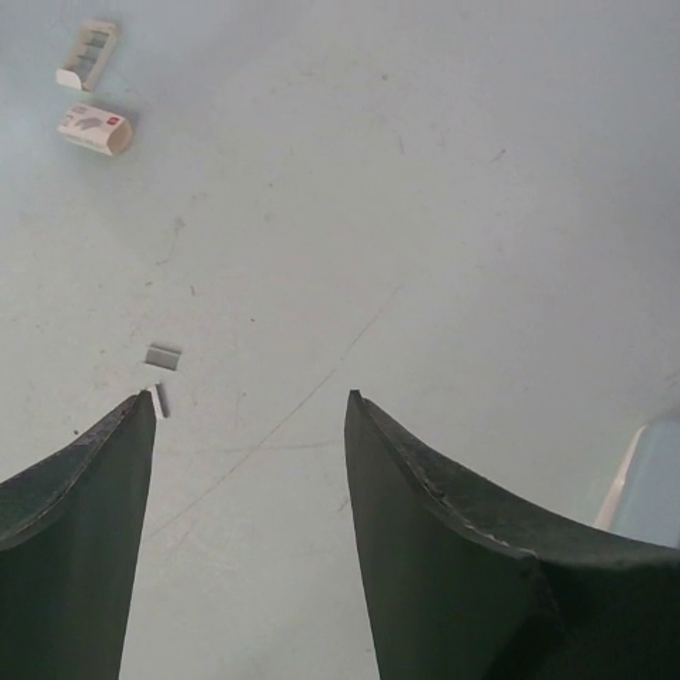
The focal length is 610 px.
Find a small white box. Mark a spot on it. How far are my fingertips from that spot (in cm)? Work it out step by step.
Where the fingertips would meet: at (247, 409), depth: about 14.9 cm
Small white box: at (92, 126), depth: about 49.0 cm
Forward = object depth - fingertip depth = 49.0 - 14.9 = 34.1 cm
Right of the fingertips: about -12.8 cm
Down from the fingertips: about -18.8 cm
Distance = sqrt(forward^2 + right^2 + down^2) = sqrt(34.1^2 + (-12.8)^2 + (-18.8)^2) = 41.0 cm
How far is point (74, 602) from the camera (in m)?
0.084
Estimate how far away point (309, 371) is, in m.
0.418
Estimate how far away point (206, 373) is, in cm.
44.0
